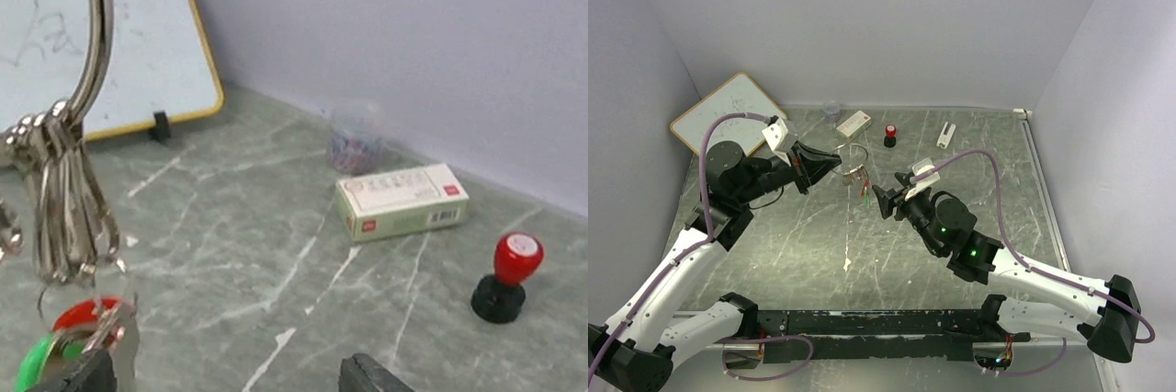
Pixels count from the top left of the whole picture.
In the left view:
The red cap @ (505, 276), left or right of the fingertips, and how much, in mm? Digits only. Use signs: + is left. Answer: -204
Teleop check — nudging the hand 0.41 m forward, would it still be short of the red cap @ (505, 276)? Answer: no
